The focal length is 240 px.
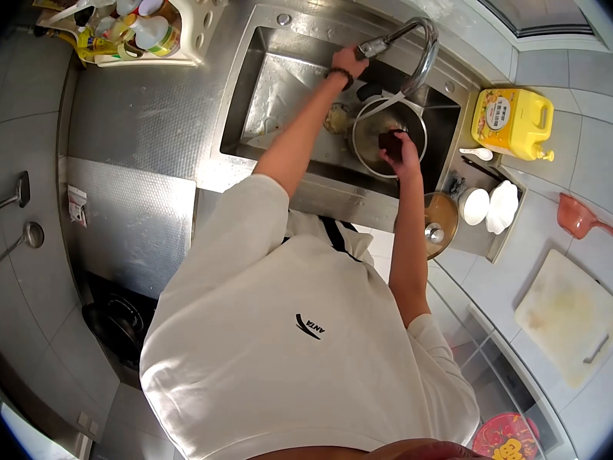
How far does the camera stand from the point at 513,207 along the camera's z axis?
642 mm

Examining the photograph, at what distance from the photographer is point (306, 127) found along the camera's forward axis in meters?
0.359

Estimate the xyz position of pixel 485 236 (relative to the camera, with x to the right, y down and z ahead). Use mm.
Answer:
(748, 32, 785)

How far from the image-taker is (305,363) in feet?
0.653

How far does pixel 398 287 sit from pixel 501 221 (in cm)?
62.5

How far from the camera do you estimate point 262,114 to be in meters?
0.682

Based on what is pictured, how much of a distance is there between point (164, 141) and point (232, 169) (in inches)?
8.45

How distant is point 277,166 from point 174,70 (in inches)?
17.23

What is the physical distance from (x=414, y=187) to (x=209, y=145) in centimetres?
50.4

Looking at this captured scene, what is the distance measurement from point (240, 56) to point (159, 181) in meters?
0.396

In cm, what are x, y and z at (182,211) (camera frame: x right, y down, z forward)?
(-35.0, -5.0, 60.4)

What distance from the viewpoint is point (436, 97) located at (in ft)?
1.954

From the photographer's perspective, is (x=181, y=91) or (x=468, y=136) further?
(x=468, y=136)

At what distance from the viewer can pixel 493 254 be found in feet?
2.448

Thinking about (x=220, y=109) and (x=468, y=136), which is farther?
(x=468, y=136)

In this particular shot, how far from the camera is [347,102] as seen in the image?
716 millimetres

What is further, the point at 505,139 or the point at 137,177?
the point at 137,177

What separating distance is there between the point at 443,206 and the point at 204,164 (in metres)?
0.721

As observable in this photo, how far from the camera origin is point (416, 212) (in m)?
0.461

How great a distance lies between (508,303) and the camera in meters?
0.624

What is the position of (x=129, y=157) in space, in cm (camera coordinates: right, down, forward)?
(-50.8, -20.4, 51.4)
